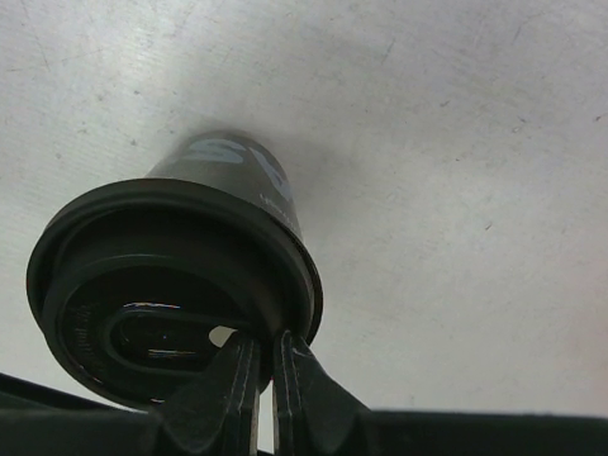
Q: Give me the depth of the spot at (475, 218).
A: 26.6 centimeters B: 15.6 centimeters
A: A
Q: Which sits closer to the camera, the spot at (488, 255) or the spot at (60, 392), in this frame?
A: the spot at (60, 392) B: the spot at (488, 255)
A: B
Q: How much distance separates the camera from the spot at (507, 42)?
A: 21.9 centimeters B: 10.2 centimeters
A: A
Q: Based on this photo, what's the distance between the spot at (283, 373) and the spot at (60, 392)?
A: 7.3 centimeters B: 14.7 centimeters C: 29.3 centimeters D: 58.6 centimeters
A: C
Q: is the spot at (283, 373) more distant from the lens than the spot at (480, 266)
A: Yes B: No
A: B
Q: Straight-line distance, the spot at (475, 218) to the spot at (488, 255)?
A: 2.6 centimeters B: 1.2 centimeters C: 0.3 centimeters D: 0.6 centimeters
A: A
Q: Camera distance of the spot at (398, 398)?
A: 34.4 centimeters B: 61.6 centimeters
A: A
